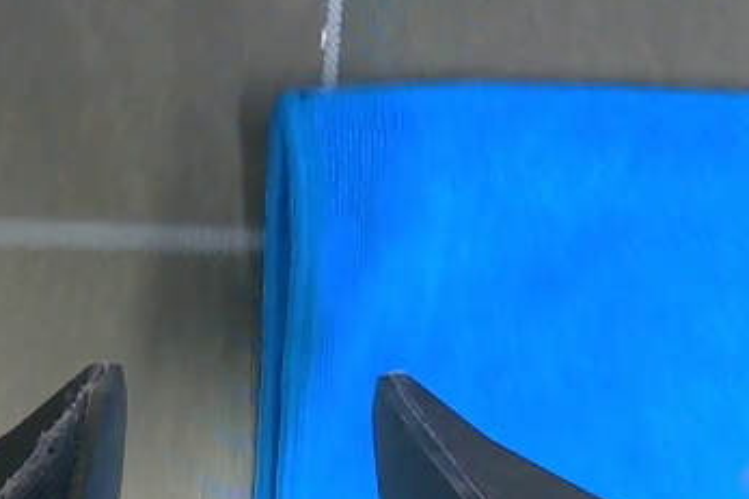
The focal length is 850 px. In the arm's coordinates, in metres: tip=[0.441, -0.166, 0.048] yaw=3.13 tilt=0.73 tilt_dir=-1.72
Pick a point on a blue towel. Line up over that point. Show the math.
Blue towel: at (685, 297)
Spot straight below the gripper: (230, 351)
Offset right in the picture: about 0.101 m
Offset up in the picture: about 0.011 m
Picture right, in the arm's axes = (cos(yaw), sin(yaw)) = (cos(3.13), sin(3.13)) = (-1.000, 0.012)
Picture up, in the arm's axes = (-sin(yaw), cos(yaw)) = (-0.012, -1.000)
Move = offset right * picture right + offset up * picture up = 0.101 * (-1.000, 0.012) + 0.011 * (-0.012, -1.000) = (-0.101, -0.010) m
New position = tip + move = (0.441, -0.166) + (-0.101, -0.010) = (0.340, -0.176) m
Length of the move = sqrt((-0.101)^2 + (-0.010)^2) = 0.101 m
Lined up before moving (within 0.02 m)? 0.101 >= 0.02, so no
